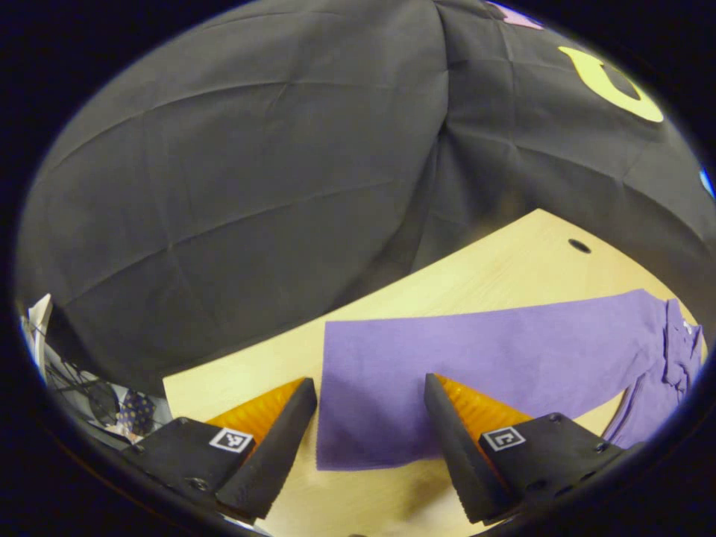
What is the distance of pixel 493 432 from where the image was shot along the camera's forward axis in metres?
0.06

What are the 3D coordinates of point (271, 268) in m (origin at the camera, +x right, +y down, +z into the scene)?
(-0.267, -0.002, 0.705)

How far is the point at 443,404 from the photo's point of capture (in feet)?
0.33

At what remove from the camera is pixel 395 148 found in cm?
72.8

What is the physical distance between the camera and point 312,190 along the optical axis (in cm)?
66.0

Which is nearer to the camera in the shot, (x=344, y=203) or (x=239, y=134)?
(x=239, y=134)

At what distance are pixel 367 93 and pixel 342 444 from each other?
88.6 centimetres

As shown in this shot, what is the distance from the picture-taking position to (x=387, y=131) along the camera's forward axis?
679 mm

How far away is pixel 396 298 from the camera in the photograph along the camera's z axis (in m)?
0.23

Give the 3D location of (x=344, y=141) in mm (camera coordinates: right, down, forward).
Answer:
(-46, -437, 627)

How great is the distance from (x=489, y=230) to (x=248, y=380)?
3.080 ft

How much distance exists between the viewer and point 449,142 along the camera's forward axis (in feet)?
2.64

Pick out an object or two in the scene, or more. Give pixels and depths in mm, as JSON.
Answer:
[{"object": "cuff", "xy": [355, 418], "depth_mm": 130}]

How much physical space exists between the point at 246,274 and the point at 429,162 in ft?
2.73

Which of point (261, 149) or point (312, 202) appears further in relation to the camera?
point (312, 202)

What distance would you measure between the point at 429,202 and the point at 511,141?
45.8 cm

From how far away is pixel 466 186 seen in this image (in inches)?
33.08

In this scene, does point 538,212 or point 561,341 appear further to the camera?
point 538,212
